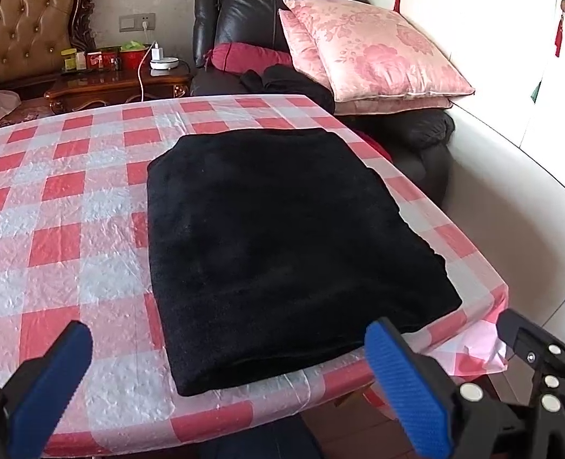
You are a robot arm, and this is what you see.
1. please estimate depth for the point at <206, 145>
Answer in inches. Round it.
approx. 14 inches
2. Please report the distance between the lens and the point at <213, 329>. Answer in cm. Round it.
approx. 19 centimeters
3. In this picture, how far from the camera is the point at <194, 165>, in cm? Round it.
approx. 34 centimeters
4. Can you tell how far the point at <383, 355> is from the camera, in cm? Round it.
approx. 10 centimeters
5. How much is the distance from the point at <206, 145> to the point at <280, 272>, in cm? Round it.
approx. 19 centimeters
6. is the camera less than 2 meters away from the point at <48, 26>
yes
